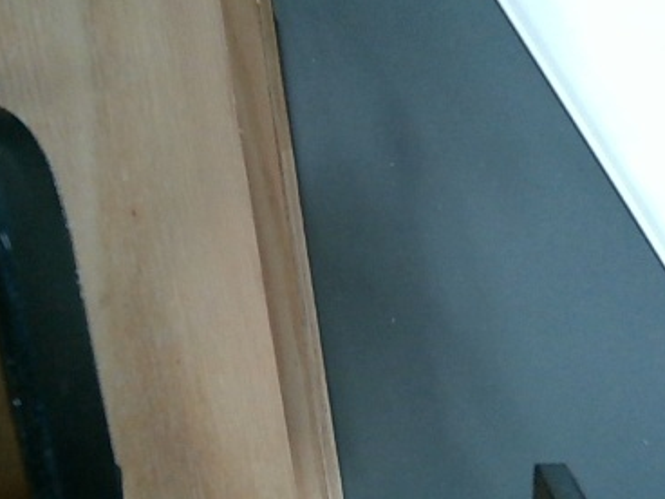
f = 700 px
Query: Pixel (205, 438) or the handle at (31, 329), which one's closer?
Result: The handle at (31, 329).
Query: Pixel (367, 290) or pixel (571, 93), which one's closer?
Result: Pixel (571, 93).
Query: Give the depth of pixel (465, 11) relative to the camera. Answer in inches.
Result: 13.3 inches.
Query: How far does pixel (631, 338) lie from the point of view of this shot, in inches?
Result: 13.1 inches.
Query: Camera distance of pixel (590, 102), in inches?
Result: 12.5 inches.
Query: Pixel (487, 246) is less than 20 inches from camera, true?
Result: Yes.
